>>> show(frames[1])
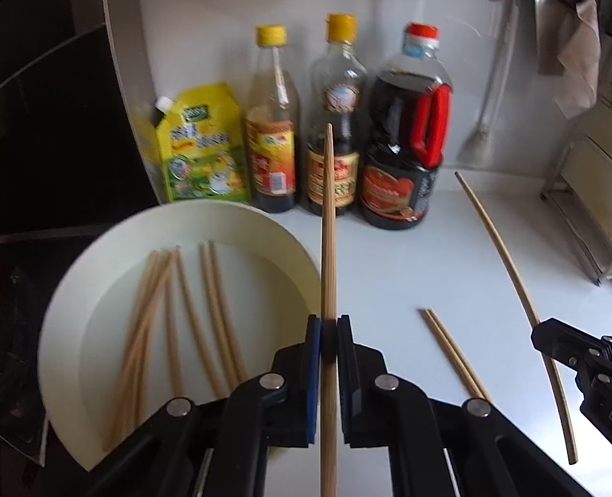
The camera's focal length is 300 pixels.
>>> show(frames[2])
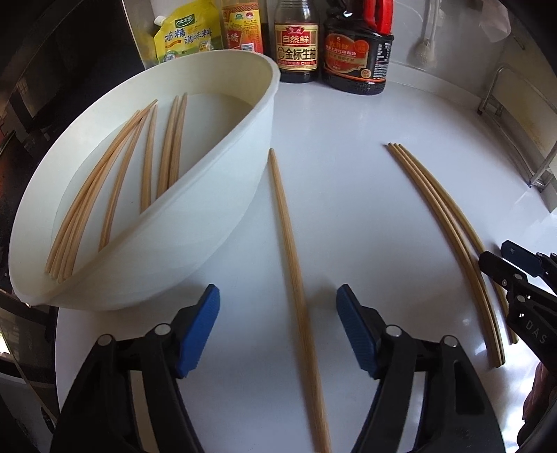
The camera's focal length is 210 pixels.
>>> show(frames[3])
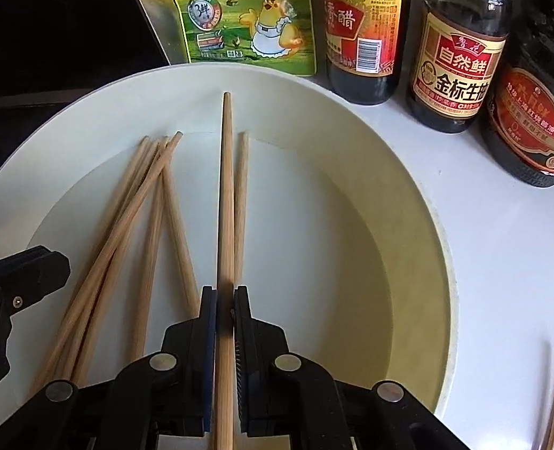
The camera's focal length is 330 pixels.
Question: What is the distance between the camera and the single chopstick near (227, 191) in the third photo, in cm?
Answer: about 15.3 centimeters

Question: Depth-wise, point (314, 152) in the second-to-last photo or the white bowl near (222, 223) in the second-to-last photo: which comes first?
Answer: the white bowl near (222, 223) in the second-to-last photo

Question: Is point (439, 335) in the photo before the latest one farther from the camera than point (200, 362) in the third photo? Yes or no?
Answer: yes

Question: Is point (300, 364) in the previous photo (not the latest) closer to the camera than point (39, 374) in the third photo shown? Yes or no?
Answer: yes

